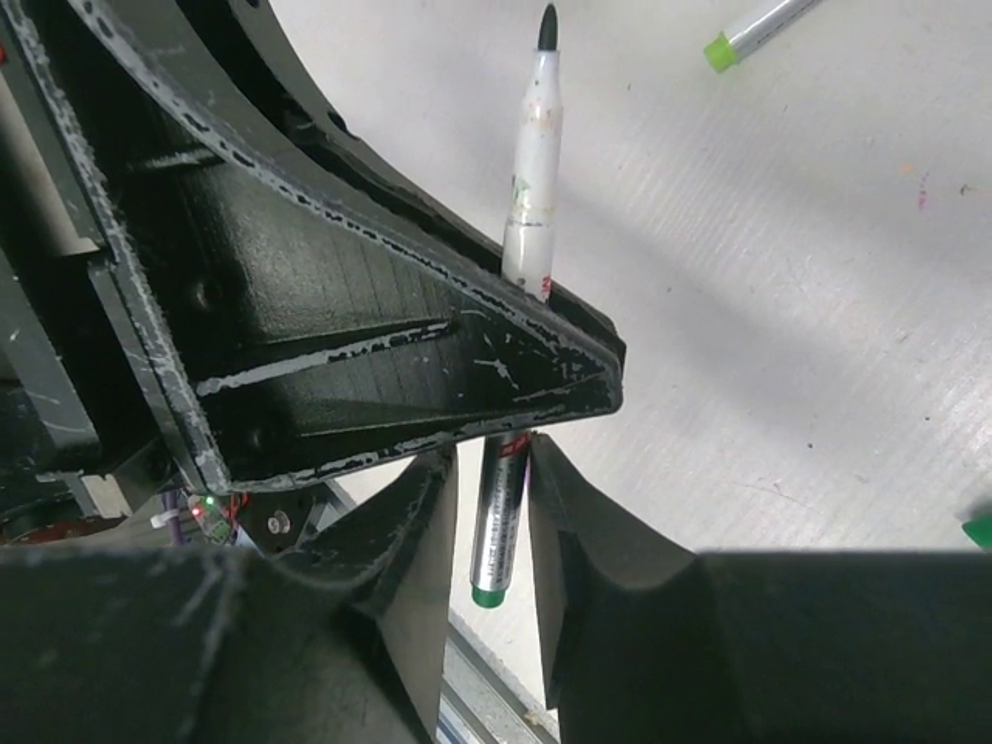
Query: Which thirds line would the lime green cap located at (x=721, y=55) have to cross the centre of the frame to reach: left or right?
Result: left
Query: If the wrist camera were rolled a full turn about its viewing axis before the shot, which side of the white-barrelled marker located at (x=529, y=236) would the lime green cap located at (x=721, y=55) appear on, left or right?
Result: right
Query: Using a heat-style depth colormap where near is light and far is dark, would the lime green cap located at (x=721, y=55) or the white-barrelled marker located at (x=529, y=236) be the darker patch? Answer the lime green cap located at (x=721, y=55) or the white-barrelled marker located at (x=529, y=236).
Result: the lime green cap
